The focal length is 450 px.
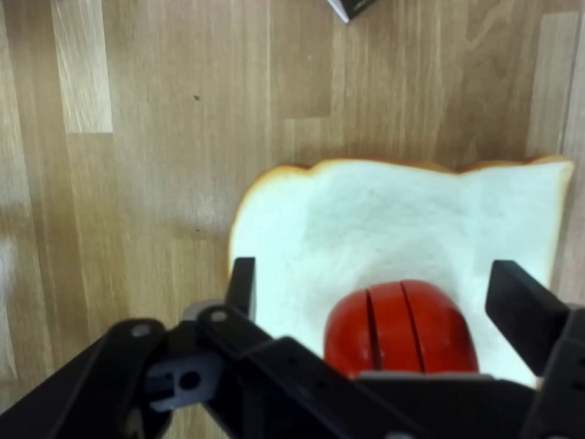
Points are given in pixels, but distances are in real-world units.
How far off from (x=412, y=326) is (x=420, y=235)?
0.164 feet

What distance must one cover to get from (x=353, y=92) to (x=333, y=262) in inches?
2.81

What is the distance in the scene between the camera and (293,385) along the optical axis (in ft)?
0.277

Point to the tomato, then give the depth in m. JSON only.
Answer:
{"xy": [399, 326], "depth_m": 0.134}

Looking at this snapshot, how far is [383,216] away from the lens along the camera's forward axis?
17.6 cm

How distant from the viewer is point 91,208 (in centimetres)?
22.5

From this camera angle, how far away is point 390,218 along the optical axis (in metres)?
0.176

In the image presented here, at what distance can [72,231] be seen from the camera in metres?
0.230

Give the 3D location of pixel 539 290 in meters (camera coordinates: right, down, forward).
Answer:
(0.073, 0.021, 0.132)

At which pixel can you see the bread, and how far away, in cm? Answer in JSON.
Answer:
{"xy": [389, 207], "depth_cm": 17.5}

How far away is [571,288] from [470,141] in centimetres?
7.6

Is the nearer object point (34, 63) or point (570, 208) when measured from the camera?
point (570, 208)

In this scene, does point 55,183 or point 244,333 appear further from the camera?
point 55,183

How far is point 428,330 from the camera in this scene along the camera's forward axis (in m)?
0.133

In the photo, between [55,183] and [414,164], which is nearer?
[414,164]

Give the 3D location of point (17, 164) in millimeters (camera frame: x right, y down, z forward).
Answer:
(-141, -28, 229)

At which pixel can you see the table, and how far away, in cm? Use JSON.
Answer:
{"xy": [146, 183], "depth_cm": 21.6}

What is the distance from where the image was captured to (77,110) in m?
0.216

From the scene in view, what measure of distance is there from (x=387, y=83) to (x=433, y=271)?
3.08 inches

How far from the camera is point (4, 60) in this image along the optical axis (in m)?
0.218
